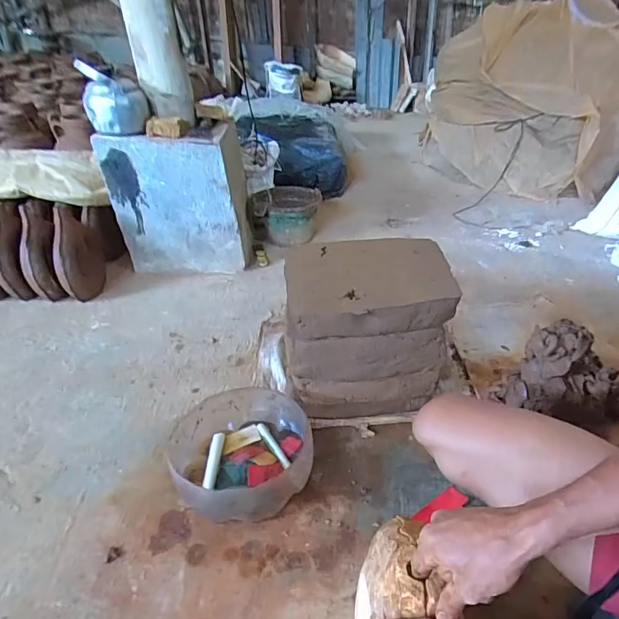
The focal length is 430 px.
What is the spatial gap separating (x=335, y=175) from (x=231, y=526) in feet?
5.35

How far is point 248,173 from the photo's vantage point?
170.0cm

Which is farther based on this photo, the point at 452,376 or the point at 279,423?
the point at 452,376

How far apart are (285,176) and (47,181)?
0.80m

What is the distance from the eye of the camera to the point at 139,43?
4.189 feet

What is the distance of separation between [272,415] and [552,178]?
1.79 meters

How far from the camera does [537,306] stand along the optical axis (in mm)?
1203

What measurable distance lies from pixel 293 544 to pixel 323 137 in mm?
1935

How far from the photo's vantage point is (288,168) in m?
1.91

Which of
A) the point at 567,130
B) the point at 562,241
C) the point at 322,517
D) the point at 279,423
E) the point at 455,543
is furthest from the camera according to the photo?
the point at 567,130

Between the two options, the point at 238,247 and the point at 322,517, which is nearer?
the point at 322,517

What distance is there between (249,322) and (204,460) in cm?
50.1

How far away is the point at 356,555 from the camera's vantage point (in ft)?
2.17

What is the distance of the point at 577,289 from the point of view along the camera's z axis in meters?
1.27

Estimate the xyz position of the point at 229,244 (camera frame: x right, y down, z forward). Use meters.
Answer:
(-0.238, -0.196, 1.454)

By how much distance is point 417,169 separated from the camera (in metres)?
2.47

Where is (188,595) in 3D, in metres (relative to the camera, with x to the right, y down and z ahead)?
(-0.180, 0.434, 0.641)

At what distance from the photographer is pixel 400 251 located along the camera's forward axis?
86.6 cm

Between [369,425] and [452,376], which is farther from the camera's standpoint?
[452,376]

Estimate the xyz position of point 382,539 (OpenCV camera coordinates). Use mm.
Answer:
(93, 291, 506)

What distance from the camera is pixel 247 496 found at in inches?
26.14

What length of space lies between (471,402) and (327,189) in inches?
62.38

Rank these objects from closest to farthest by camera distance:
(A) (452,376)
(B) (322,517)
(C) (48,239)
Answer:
(B) (322,517) < (A) (452,376) < (C) (48,239)
